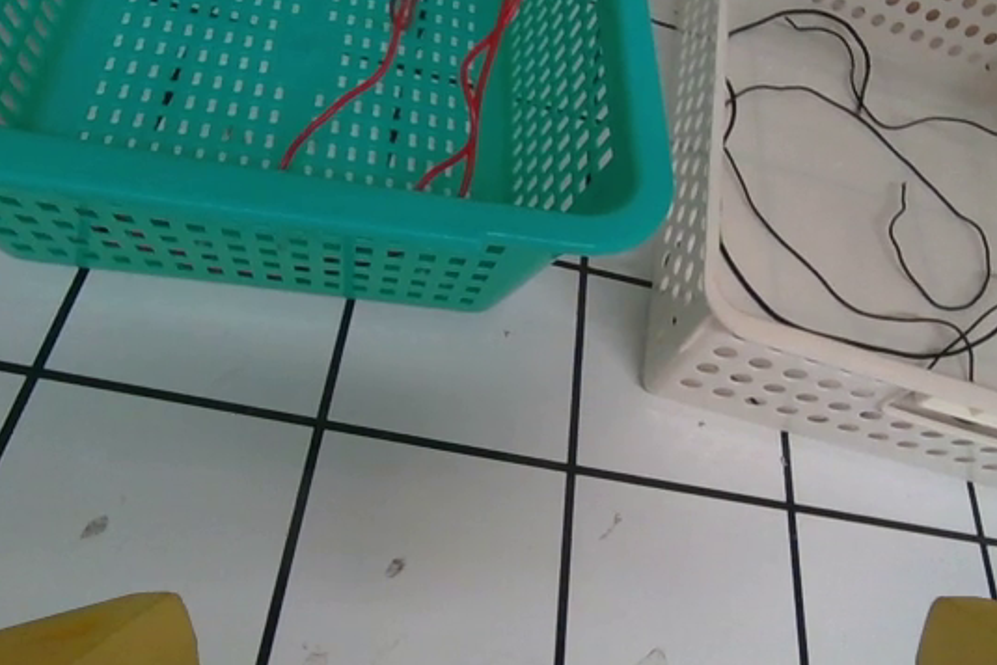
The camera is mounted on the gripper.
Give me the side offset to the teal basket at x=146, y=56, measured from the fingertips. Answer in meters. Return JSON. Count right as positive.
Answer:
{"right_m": -0.184}
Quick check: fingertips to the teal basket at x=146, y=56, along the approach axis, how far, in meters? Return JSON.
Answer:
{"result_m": 0.288}
